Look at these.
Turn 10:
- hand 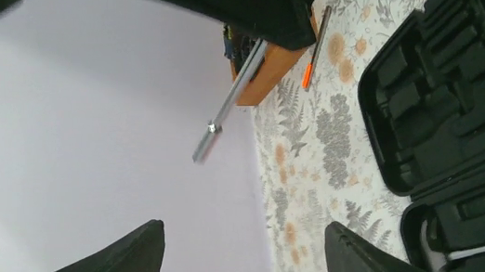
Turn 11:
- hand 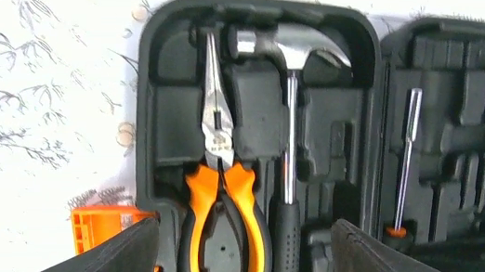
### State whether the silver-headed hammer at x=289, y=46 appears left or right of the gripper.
right

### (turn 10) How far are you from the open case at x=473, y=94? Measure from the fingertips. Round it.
roughly 9 in

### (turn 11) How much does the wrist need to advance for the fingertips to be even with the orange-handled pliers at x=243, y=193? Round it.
roughly 2 in

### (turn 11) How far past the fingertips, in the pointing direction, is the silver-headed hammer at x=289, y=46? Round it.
roughly 4 in

